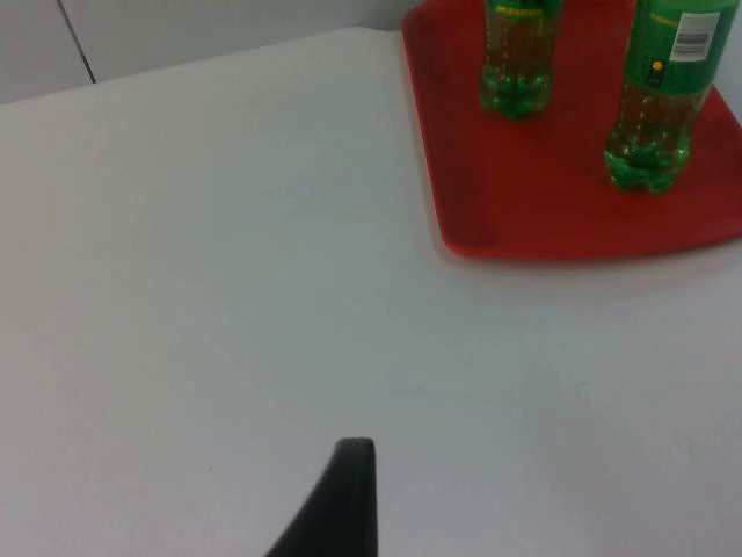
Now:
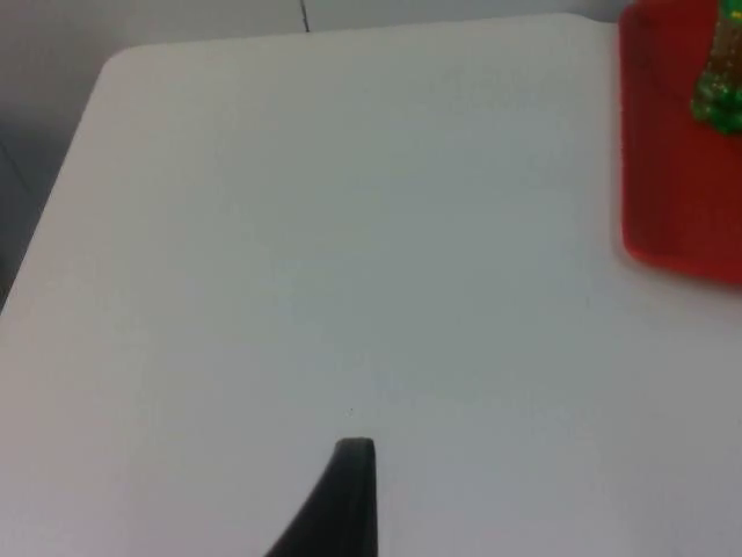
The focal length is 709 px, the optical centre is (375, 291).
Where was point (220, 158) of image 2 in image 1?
[18, 230]
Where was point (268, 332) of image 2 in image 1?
[103, 407]
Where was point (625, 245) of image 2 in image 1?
[445, 243]
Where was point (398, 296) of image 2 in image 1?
[237, 338]
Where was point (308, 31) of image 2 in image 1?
[94, 82]
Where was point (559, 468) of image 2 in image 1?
[424, 474]
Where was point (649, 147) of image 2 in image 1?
[450, 145]
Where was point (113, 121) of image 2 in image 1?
out of view
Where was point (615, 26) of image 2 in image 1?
[399, 33]
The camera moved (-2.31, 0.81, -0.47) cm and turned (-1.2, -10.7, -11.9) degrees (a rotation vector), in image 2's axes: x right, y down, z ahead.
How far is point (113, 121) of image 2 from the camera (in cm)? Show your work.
Match in image 1: out of view, so can't triangulate
Depth ≈ 67.0 cm
